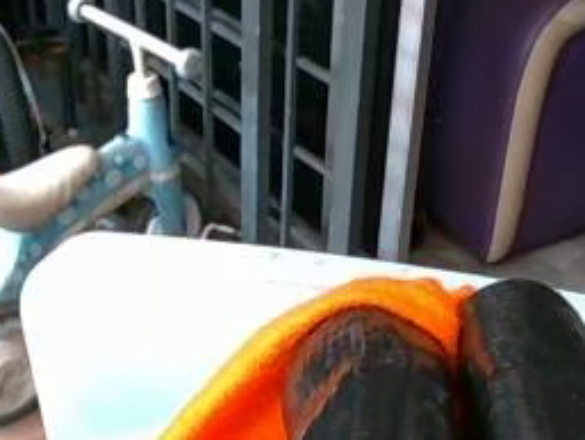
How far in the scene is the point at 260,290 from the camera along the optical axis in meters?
0.434

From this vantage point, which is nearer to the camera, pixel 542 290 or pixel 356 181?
pixel 542 290

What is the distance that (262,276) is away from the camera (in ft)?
1.423

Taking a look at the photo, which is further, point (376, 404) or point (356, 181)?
point (356, 181)

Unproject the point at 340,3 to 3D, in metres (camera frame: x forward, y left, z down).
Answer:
(1.249, -0.066, -0.288)

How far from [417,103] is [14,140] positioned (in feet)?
2.083

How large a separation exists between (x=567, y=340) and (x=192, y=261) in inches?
14.62

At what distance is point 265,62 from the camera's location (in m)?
1.361

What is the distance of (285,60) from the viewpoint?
53.41 inches

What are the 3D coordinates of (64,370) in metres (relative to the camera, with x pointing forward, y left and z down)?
(0.469, 0.114, 0.076)

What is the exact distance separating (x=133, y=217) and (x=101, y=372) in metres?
1.051

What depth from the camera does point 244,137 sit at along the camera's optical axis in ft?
4.689

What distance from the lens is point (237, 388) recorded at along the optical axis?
0.320 ft

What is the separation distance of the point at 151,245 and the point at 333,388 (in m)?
0.385

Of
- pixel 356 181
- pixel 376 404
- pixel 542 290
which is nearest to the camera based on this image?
pixel 376 404

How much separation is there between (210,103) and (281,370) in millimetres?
1464

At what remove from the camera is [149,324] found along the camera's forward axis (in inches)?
17.78

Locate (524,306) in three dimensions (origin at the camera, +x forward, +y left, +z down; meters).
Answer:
(0.088, -0.023, 0.009)

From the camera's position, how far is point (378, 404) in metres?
0.071

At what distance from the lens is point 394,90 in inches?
53.00

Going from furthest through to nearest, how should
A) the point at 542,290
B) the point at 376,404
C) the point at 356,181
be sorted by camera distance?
the point at 356,181 → the point at 542,290 → the point at 376,404

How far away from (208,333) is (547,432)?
0.386 metres
